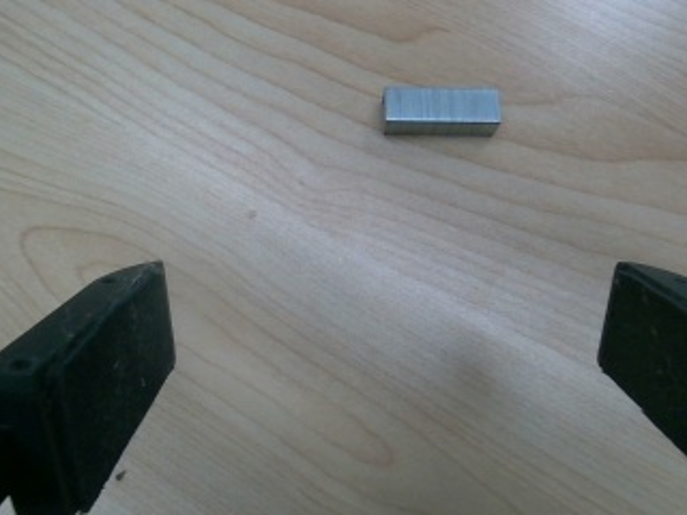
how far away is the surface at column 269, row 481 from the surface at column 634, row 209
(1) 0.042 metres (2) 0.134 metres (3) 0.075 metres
2
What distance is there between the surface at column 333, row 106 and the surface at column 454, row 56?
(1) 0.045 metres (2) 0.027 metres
1
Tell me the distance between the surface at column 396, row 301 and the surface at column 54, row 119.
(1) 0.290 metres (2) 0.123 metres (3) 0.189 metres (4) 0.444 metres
2
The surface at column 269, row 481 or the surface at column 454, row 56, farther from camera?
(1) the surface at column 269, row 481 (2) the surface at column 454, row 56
2
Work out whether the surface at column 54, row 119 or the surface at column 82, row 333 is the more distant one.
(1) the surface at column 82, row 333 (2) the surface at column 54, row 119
2
